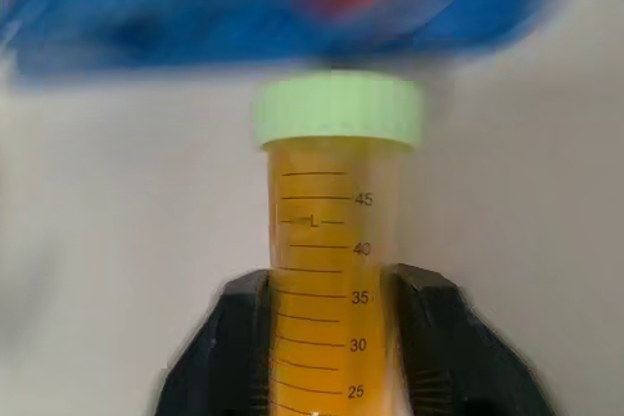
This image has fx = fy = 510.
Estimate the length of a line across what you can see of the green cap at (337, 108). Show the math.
True size ~ 3.3 cm
Edge pixels: (256, 108), (423, 109)
Size in pixels = sqrt((423 - 256)**2 + (109 - 108)**2) = 167 px
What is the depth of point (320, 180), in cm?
9.6
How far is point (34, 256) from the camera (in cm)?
21.6
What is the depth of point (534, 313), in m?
0.095
